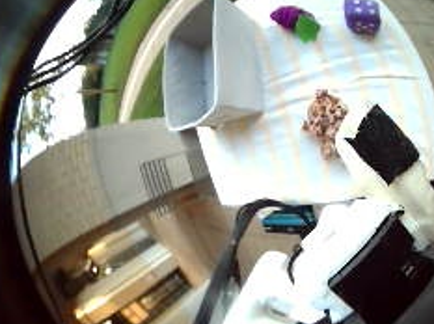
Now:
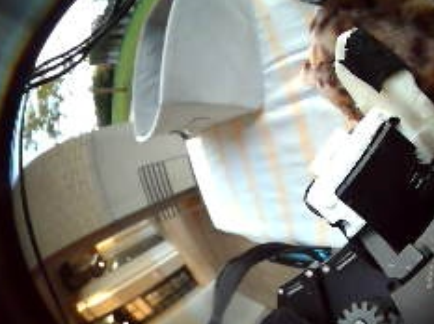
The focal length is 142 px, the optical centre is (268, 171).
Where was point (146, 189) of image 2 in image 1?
[147, 184]
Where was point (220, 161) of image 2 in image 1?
[231, 148]
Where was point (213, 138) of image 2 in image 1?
[225, 131]
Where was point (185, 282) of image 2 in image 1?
[179, 284]
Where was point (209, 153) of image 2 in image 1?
[222, 142]
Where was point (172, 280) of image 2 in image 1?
[166, 283]
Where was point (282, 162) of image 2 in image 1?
[276, 145]
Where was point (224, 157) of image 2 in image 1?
[234, 146]
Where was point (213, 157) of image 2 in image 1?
[225, 145]
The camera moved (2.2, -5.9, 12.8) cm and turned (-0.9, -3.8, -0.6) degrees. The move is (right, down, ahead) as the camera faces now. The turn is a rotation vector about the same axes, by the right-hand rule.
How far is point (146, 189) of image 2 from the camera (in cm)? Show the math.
Same point in image 1: (147, 184)
Lens distortion: too large to triangulate
Depth by eye ~ 95.4 cm
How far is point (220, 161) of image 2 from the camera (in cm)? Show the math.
Same point in image 1: (231, 148)
Lens distortion: small
With the camera's turn undone = (231, 148) rotated by (0.9, 3.8, 0.6) degrees = (241, 146)
Disparity in x = 241 - 220 = 21 px
Pixels from centre = 241 - 268 = -27 px
Depth = (focal length * move right - pixels from centre * move ahead) / disparity = (142 * 2.2 - (-27) * 12.8) / 21 = (312.4 - (-345.6)) / 21 = 658 / 21 = 31.3 cm
